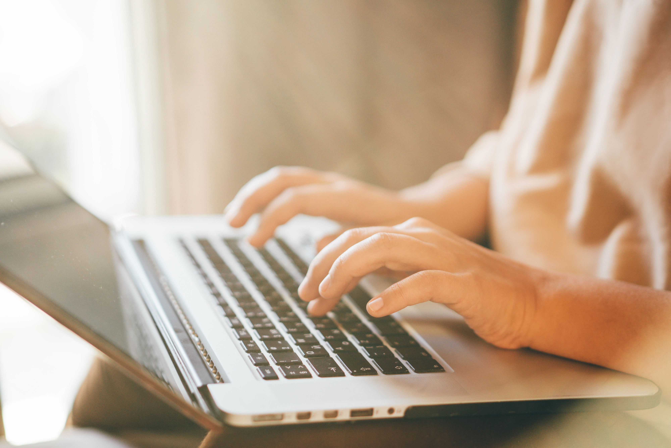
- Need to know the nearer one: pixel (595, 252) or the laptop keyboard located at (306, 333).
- the laptop keyboard located at (306, 333)
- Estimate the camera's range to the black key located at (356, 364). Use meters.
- about 0.371 meters
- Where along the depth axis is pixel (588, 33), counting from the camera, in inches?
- about 21.3 inches
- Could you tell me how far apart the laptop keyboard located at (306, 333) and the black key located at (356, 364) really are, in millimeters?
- about 49 millimeters
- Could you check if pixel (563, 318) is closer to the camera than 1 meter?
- yes
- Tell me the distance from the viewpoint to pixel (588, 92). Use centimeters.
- about 54.2 centimeters
